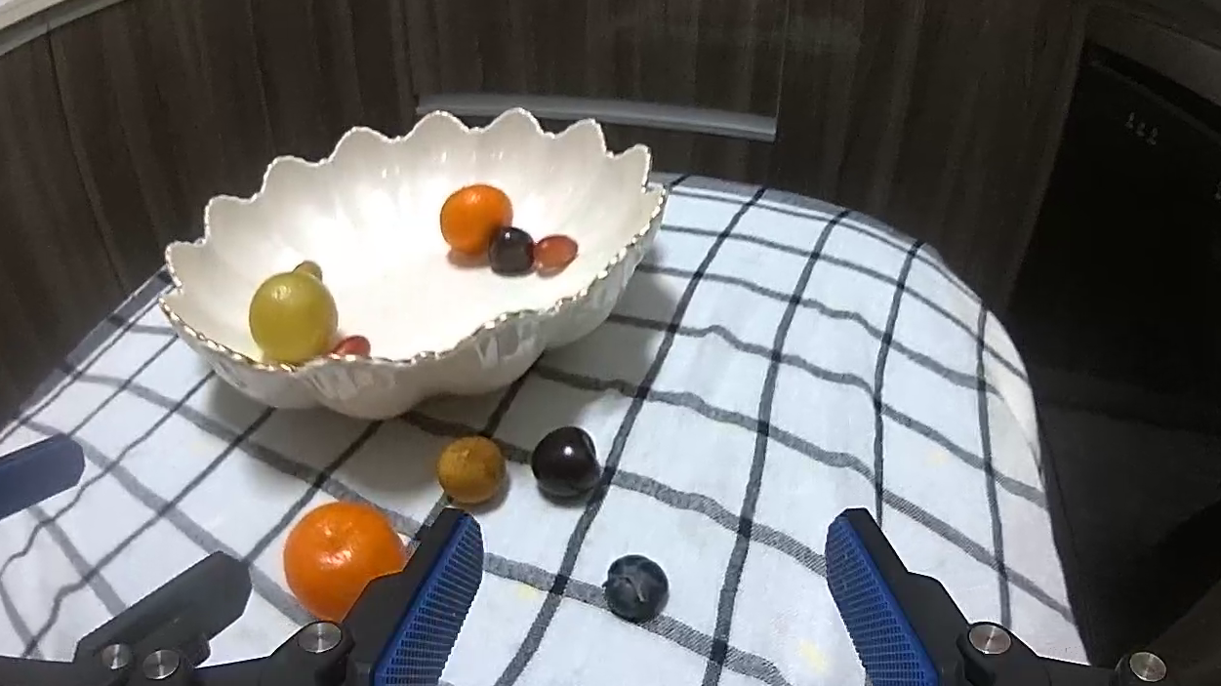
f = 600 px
Which side of the frame, left or right, would you cut away to lose the dark plum-coloured fruit at (636, 585) while keeping the yellow-green round fruit at (290, 307)?
=> Right
Sweeping across the picture rightward, which of the yellow-green round fruit at (290, 307) or the dark plum-coloured fruit at (636, 585) gets touched last?
=> The dark plum-coloured fruit
If this photo were turned upside down, which would then appear higher in it: the yellow-green round fruit at (290, 307) or the dark plum-coloured fruit at (636, 585)?
=> The dark plum-coloured fruit
